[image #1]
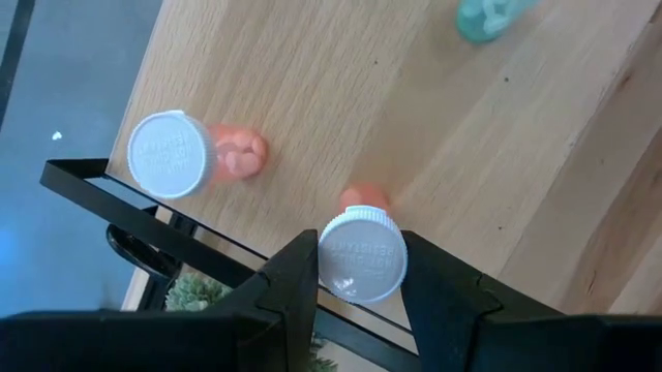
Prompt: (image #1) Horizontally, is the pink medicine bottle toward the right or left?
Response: Left

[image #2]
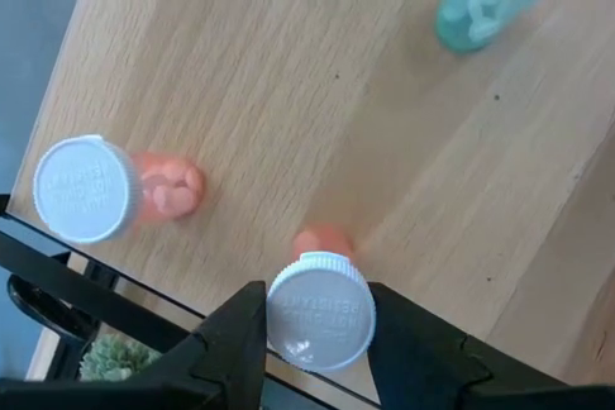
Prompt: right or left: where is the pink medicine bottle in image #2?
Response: Left

